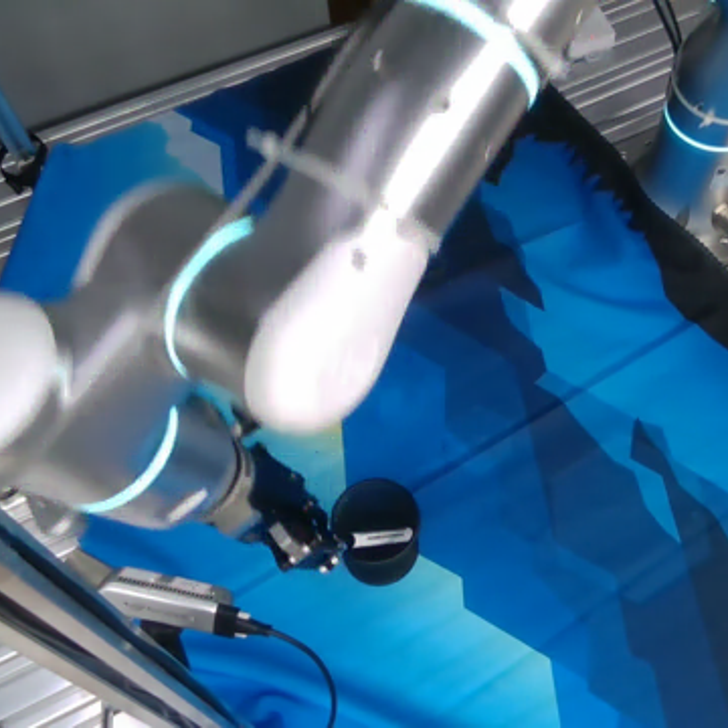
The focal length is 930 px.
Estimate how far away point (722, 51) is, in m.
0.973
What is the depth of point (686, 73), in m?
1.032
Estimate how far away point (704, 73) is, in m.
1.006
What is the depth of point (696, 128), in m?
1.067
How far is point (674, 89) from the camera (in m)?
1.071
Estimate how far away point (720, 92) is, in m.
1.009
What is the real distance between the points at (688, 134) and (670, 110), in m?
0.038
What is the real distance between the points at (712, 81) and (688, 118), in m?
0.065
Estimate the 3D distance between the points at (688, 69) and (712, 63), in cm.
4.0
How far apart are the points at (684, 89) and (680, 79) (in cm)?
1.3
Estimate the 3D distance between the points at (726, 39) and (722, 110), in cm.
8.8
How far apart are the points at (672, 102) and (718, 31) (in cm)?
12.8
